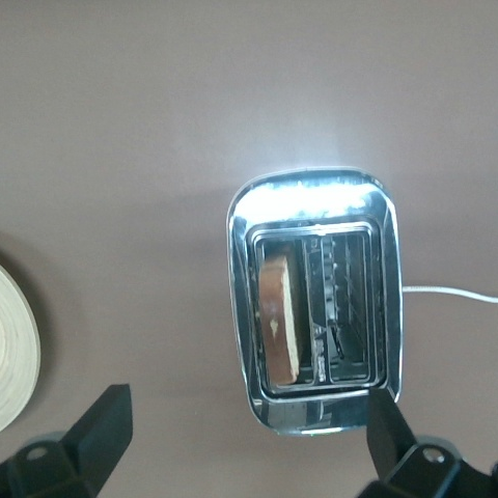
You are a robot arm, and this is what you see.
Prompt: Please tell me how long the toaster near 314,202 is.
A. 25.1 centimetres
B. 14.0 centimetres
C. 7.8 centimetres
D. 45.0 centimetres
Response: A

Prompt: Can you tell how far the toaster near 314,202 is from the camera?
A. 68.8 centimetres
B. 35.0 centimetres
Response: B

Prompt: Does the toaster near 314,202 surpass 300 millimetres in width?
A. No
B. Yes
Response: A

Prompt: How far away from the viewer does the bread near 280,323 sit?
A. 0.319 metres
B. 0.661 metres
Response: A

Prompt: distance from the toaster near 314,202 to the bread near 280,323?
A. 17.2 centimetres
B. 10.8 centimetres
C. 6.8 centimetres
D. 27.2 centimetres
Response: B

